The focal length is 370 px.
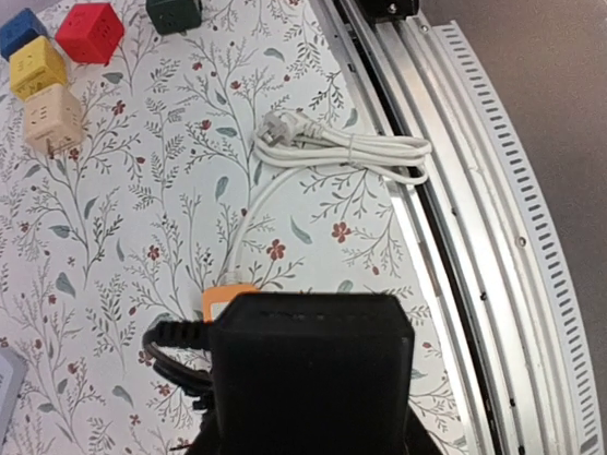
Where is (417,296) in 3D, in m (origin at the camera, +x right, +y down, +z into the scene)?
(0.108, 0.066, 0.338)

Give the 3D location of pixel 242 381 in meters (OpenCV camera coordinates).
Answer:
(-0.011, 0.029, 0.065)

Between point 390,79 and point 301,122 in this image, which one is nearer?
point 301,122

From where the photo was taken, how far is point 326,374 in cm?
6.4

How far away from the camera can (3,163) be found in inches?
14.73

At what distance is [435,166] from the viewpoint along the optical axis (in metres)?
0.362

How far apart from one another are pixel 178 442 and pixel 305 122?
0.336m

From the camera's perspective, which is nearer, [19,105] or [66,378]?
[66,378]

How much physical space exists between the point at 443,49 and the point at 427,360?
35.1 cm

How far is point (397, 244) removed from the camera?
34.8cm

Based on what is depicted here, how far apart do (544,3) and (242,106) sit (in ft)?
1.591

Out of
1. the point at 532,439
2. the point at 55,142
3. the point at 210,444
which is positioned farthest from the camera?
the point at 55,142

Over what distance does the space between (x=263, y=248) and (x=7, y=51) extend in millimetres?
446

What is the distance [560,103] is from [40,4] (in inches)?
33.25

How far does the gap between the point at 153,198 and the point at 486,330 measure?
1.184 feet

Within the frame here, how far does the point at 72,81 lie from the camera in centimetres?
39.5

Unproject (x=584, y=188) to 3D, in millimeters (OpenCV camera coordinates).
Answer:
(336, -44, 356)

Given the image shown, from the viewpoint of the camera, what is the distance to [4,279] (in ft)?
1.130

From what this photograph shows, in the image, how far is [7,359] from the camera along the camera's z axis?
0.303 m

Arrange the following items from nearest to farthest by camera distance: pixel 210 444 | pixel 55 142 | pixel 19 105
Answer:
pixel 210 444 → pixel 55 142 → pixel 19 105

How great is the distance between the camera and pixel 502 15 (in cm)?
40.7

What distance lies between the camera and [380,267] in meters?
0.344
